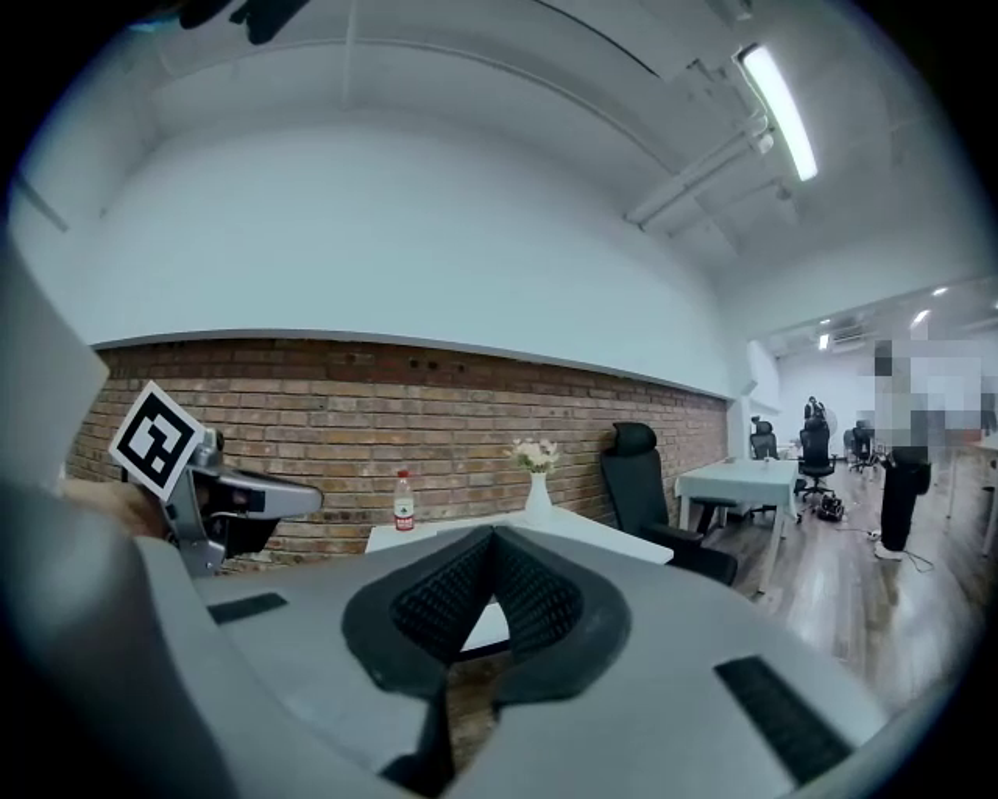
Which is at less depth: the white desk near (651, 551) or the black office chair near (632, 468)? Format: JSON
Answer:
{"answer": "white desk"}
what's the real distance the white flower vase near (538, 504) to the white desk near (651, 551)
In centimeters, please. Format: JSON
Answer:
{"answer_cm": 39.4}
